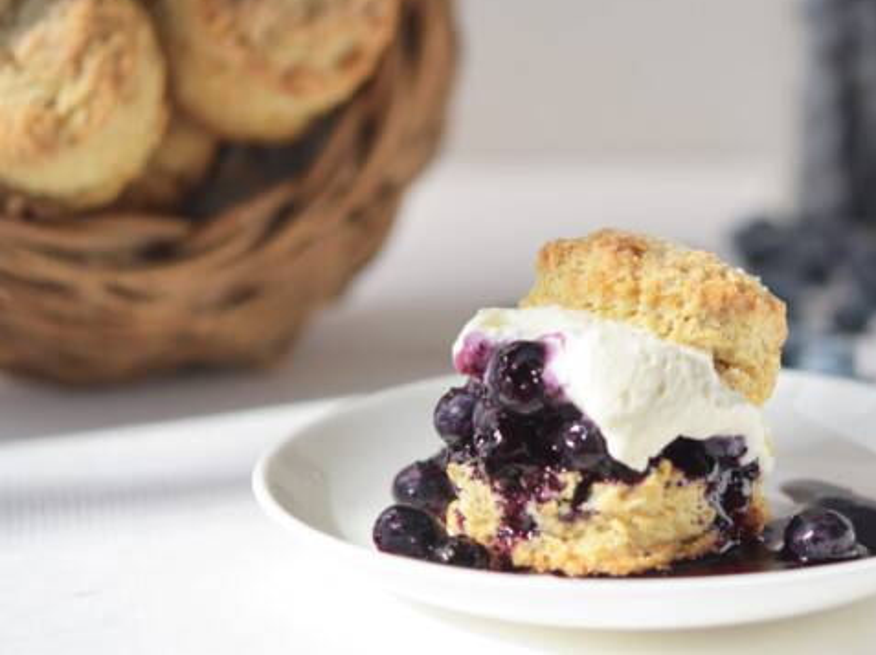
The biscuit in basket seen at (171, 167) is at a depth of 67.4 centimetres.
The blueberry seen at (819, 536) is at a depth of 50.6 centimetres.
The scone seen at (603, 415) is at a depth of 49.8 centimetres.
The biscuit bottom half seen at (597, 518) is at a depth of 50.7 centimetres.
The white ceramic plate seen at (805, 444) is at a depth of 58.8 centimetres.
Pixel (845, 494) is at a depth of 55.6 centimetres.
